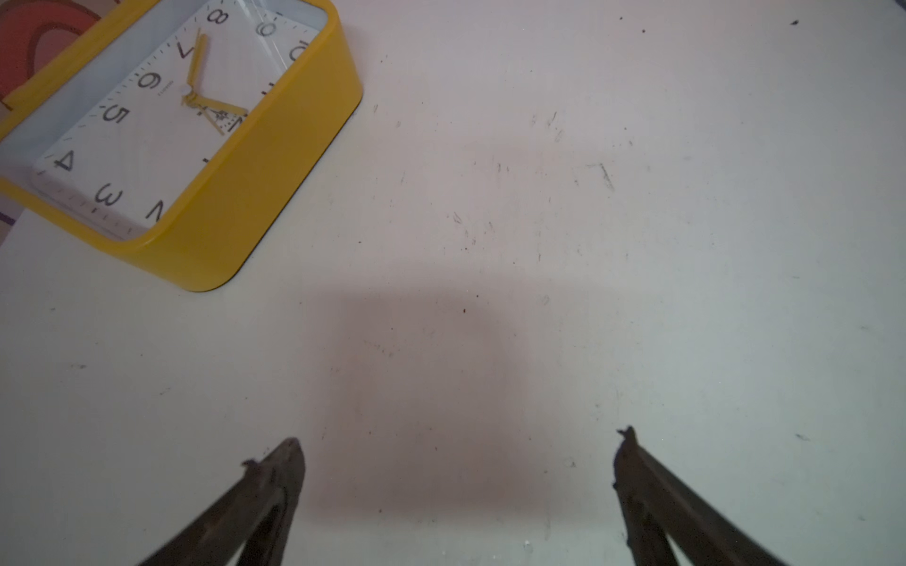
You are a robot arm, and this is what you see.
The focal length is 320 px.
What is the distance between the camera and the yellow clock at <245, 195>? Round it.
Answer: 0.14 metres
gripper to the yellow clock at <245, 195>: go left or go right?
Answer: left
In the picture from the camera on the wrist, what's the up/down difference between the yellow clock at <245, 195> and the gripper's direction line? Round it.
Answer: 0.06 metres up
